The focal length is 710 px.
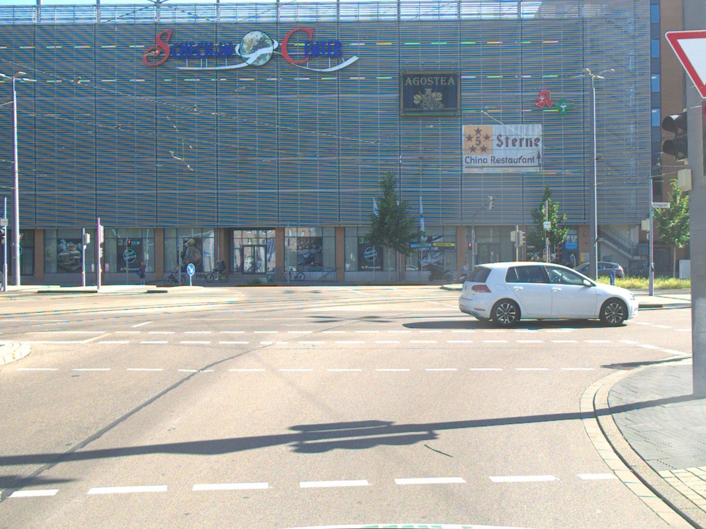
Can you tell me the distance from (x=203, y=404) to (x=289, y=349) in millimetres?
4435

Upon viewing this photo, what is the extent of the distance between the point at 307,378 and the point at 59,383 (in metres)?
3.02

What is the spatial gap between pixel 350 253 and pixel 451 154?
1220 cm

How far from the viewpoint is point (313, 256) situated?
6340 centimetres

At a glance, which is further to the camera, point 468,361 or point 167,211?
point 167,211

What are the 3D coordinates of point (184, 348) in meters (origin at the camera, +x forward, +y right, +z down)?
(12.15, -2.83, 1.34)

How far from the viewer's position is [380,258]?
6311cm

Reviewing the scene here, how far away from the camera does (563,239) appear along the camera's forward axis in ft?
176

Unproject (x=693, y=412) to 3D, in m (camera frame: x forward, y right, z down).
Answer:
(7.04, 3.42, 1.42)

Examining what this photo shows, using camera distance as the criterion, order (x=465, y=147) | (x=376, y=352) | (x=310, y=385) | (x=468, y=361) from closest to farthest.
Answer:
(x=310, y=385)
(x=468, y=361)
(x=376, y=352)
(x=465, y=147)

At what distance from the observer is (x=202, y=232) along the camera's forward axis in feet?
210

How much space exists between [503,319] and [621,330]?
255 cm

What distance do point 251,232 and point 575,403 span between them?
59269 millimetres

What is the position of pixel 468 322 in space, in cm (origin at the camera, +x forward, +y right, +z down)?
(1697, 277, 132)

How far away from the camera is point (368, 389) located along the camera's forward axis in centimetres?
856

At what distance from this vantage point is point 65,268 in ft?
212

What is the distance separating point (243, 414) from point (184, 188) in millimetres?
58320

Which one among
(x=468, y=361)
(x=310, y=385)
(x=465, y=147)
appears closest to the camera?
(x=310, y=385)

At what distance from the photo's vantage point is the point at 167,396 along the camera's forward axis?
26.4 feet

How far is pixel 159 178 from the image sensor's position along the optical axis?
208 feet

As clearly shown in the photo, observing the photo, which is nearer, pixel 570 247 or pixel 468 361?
pixel 468 361

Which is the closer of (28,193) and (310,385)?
(310,385)

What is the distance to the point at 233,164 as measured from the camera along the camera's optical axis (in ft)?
208
